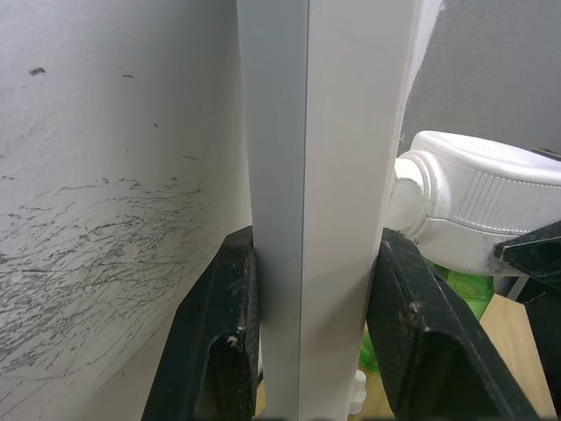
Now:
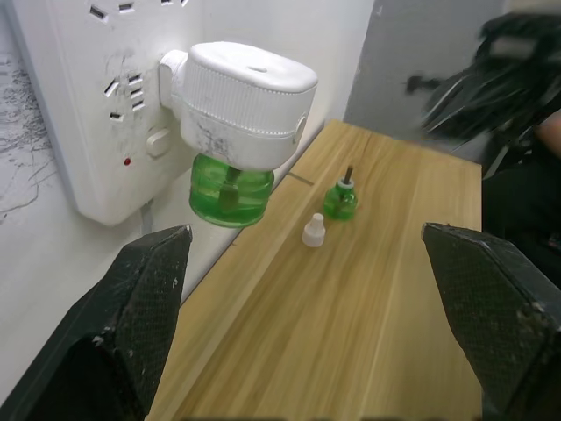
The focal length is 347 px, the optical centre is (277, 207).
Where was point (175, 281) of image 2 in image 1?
on the gripper
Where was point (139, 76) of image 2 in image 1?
moved
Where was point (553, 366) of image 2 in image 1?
on the gripper
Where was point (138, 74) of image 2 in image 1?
moved
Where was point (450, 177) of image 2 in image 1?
[494, 314]
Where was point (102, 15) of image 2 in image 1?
moved
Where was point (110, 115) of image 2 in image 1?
moved
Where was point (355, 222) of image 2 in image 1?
hidden
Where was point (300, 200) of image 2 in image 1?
hidden
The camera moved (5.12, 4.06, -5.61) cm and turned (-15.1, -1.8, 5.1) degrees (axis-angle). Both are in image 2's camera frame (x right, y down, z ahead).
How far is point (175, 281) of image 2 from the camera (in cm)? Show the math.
Match in image 1: it moves with the camera, so can't triangulate
Depth ≈ 8.7 cm
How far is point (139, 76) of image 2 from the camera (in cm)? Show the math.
Match in image 1: it moved, so can't triangulate
Depth ≈ 14.5 cm
